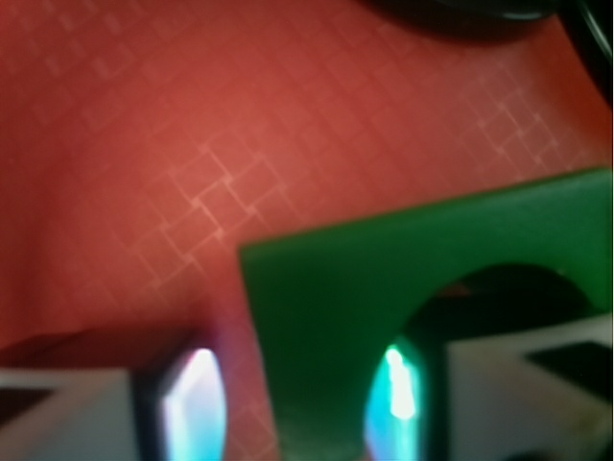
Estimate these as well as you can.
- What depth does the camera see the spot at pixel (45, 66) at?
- Estimated at 2.6 inches.
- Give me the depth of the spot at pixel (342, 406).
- Close to 2.5 inches.
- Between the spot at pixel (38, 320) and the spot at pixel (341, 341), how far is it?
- Around 2.5 inches.
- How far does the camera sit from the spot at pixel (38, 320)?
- About 2.5 inches.
